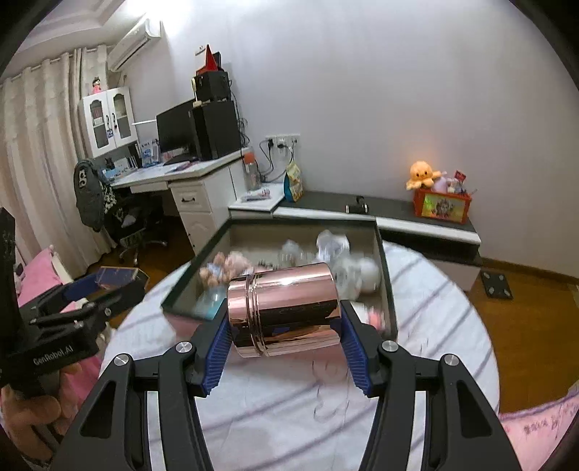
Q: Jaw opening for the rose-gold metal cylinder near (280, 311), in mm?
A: 51 mm
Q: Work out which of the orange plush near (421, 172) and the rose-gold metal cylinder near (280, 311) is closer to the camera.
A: the rose-gold metal cylinder
